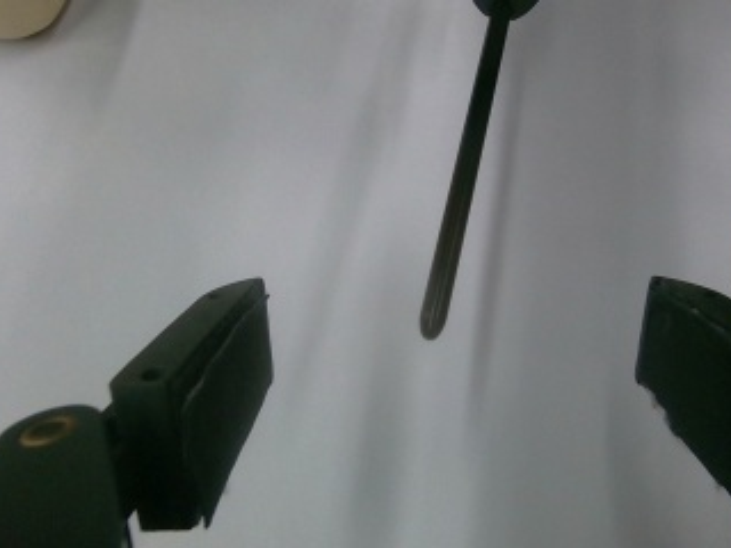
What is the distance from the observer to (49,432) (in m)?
0.06

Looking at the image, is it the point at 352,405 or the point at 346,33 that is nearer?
the point at 352,405

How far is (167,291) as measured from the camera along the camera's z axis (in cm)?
18.5

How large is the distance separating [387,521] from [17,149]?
19.8 centimetres

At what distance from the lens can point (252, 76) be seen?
0.21 meters

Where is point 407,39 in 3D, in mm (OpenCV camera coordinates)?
(18, -98, 207)

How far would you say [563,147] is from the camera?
189mm

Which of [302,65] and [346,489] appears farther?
[302,65]

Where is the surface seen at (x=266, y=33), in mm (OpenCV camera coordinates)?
(-41, -102, 213)

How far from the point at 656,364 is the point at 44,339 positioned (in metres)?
0.19

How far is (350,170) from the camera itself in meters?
0.19

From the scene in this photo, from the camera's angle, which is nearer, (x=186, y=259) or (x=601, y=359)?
(x=601, y=359)

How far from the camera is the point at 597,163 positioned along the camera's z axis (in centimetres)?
18.6

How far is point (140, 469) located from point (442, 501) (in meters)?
0.12

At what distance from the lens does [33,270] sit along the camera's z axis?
7.51 inches

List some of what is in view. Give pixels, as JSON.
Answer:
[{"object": "rod", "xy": [458, 195]}]

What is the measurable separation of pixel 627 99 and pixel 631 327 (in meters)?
0.09

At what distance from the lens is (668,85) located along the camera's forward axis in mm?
193
